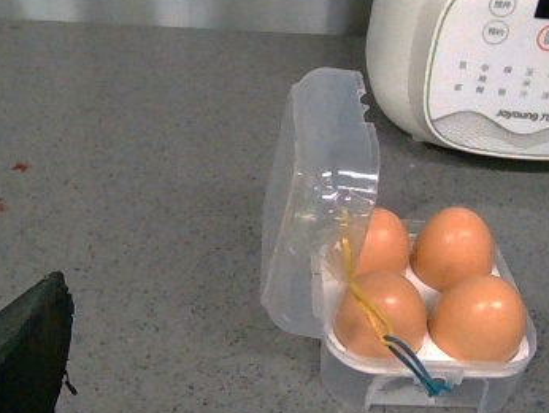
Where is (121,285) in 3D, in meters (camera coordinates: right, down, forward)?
(-0.085, 0.043, 0.356)

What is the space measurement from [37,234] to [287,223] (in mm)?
217

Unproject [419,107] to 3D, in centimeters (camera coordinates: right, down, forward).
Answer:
(10.3, -7.1, 44.7)

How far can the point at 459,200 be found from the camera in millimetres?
446

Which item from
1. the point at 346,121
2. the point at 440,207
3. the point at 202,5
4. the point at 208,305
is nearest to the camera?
the point at 346,121

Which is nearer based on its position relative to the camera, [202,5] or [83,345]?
[83,345]

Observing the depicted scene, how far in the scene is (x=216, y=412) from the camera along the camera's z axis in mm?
292

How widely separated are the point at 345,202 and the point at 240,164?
246mm

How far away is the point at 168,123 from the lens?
0.515 metres

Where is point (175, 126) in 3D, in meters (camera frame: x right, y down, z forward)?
(-0.080, -0.065, 0.510)

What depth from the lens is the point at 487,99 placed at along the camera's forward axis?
429 millimetres

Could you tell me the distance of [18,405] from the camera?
8.3 centimetres

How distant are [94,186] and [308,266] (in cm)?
23.5

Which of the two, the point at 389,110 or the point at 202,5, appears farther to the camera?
the point at 202,5

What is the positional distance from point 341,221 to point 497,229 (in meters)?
0.227

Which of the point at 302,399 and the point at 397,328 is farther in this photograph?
the point at 302,399

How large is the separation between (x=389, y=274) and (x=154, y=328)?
0.125 m

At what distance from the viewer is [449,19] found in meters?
0.402

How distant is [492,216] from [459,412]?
17.3 centimetres

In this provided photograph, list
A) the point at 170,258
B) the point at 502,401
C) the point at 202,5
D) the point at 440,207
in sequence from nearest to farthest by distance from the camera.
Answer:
the point at 502,401, the point at 170,258, the point at 440,207, the point at 202,5

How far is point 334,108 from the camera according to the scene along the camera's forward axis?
23.9cm

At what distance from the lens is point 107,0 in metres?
0.684

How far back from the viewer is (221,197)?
42.9 centimetres
